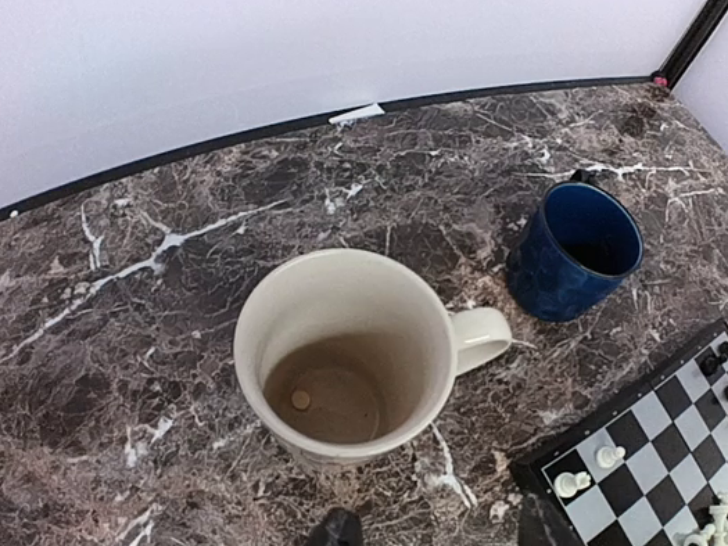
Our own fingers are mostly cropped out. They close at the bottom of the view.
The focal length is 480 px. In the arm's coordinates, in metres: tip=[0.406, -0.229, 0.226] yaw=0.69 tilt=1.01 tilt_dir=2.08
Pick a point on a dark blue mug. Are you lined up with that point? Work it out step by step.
Dark blue mug: at (588, 244)
Going straight down, the gripper lands at: (351, 538)
Error right in the image ≈ 0.180 m
Error up in the image ≈ 0.226 m
Image right, in the arm's axes = (cos(yaw), sin(yaw)) = (cos(0.69), sin(0.69)) = (0.771, 0.637)
Image up, in the arm's axes = (-sin(yaw), cos(yaw)) = (-0.637, 0.771)
Move = error right * image right + error up * image up = 0.180 * (0.771, 0.637) + 0.226 * (-0.637, 0.771) = (-0.005, 0.289) m
New position = tip + move = (0.406, -0.229) + (-0.005, 0.289) = (0.401, 0.060) m
Distance to move = sqrt((-0.005)^2 + 0.289^2) = 0.289 m
Lined up (within 0.02 m)? 0.289 >= 0.02, so no
